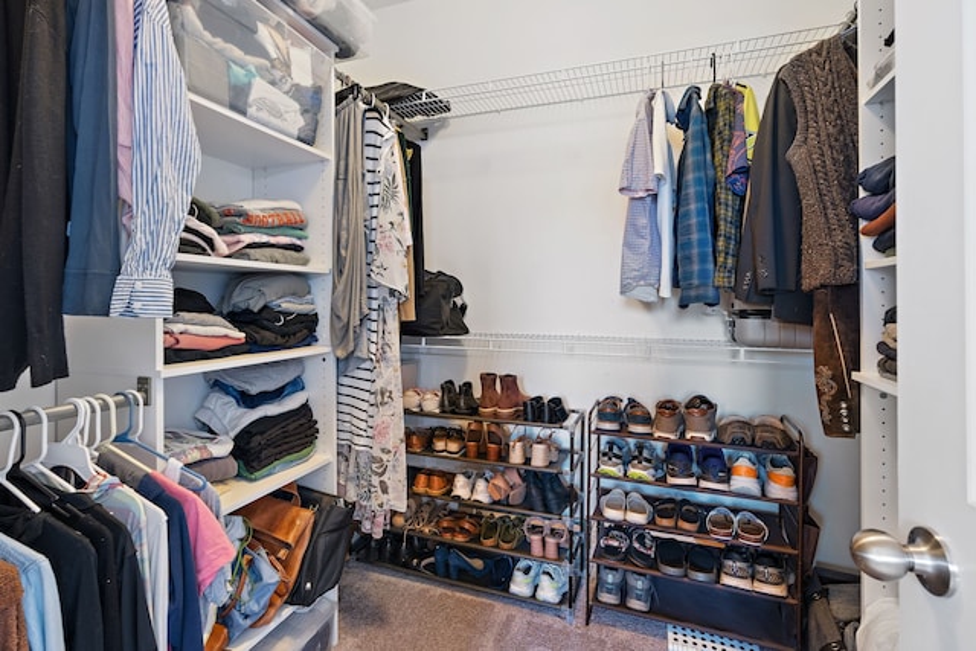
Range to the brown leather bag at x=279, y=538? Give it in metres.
1.39
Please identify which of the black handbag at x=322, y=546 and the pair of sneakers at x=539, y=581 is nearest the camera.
black handbag
